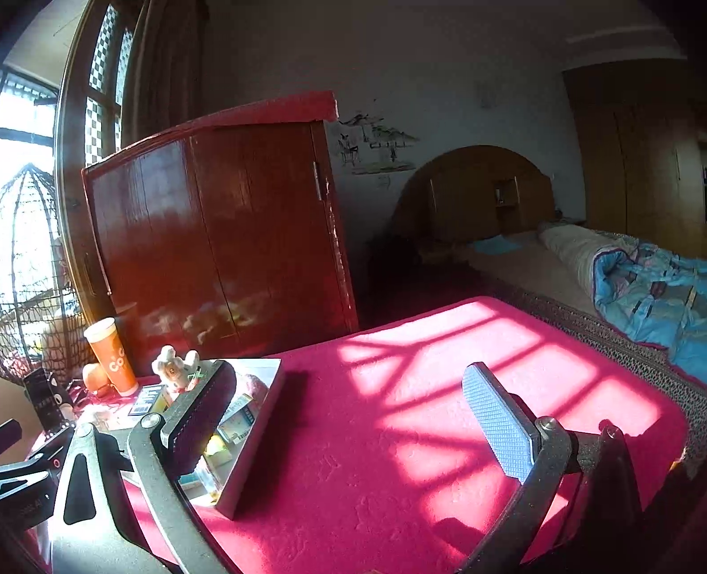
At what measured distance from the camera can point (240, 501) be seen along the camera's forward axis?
23.3 centimetres

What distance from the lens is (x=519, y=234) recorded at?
6.746 ft

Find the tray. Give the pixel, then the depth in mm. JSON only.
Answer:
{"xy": [250, 448], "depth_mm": 291}

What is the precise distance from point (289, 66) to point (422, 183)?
51.51 inches

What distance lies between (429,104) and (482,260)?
1.282 m

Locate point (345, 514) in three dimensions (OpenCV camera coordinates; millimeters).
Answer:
(-7, 241, 216)

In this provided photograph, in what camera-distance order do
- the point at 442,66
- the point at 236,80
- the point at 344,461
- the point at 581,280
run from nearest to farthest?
1. the point at 344,461
2. the point at 581,280
3. the point at 236,80
4. the point at 442,66

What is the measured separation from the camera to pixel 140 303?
0.465 meters

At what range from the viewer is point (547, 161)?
2.140 metres

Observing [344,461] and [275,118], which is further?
[275,118]

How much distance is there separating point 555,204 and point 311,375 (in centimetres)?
309.1

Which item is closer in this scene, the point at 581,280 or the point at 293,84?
the point at 581,280

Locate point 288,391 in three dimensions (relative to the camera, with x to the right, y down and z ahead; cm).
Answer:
(-11.2, 18.1, 44.0)

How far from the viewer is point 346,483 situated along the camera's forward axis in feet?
0.843

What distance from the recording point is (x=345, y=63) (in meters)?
1.494

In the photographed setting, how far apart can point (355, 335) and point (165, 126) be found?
1.115m

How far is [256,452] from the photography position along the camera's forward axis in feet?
1.024

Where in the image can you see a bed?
(642, 284)

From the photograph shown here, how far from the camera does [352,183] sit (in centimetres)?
179.5
